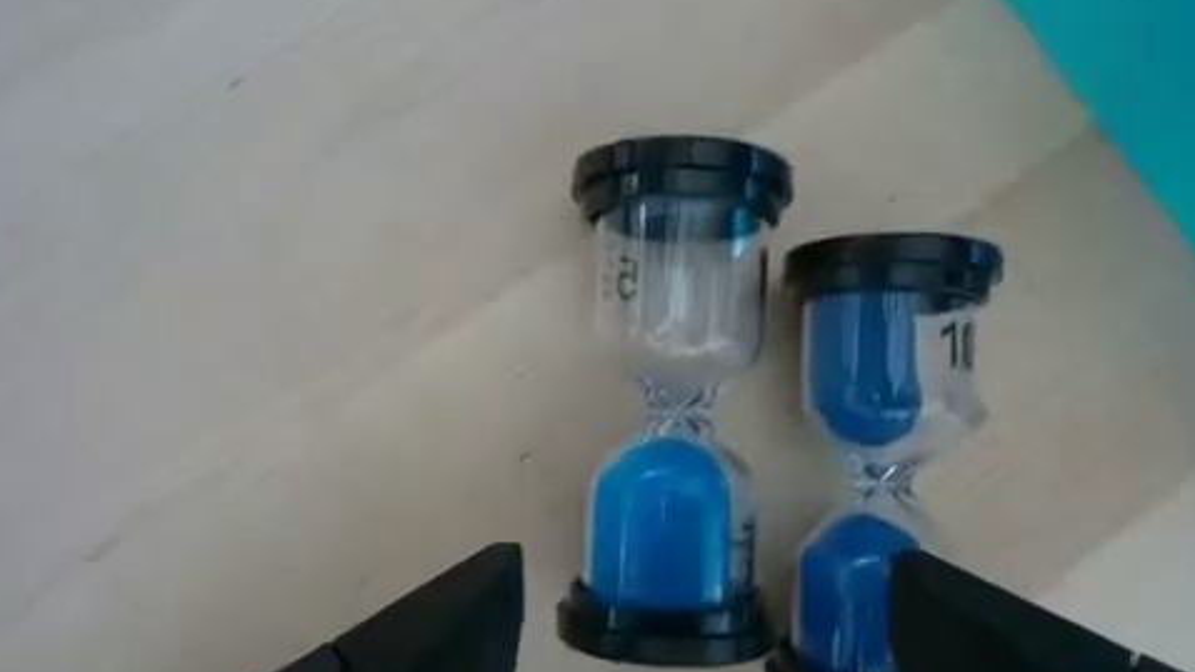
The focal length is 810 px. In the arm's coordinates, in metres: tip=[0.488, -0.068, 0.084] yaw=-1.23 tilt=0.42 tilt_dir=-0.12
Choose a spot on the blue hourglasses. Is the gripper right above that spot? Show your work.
Blue hourglasses: at (671, 418)
Going straight down, the gripper lands at: (628, 542)
Gap right in the picture: about 0.012 m
Gap up in the picture: about 0.025 m
Picture right, in the arm's axes = (cos(yaw), sin(yaw)) = (cos(-1.23), sin(-1.23)) = (0.334, -0.942)
Picture up, in the arm's axes = (-sin(yaw), cos(yaw)) = (0.942, 0.334)
Move = gap right * picture right + gap up * picture up = 0.012 * (0.334, -0.942) + 0.025 * (0.942, 0.334) = (0.028, -0.003) m
Target = tip + move = (0.488, -0.068) + (0.028, -0.003) = (0.516, -0.071) m
Distance to move = sqrt(0.028^2 + (-0.003)^2) = 0.028 m
Lined up (within 0.02 m)? 0.028 >= 0.02, so no
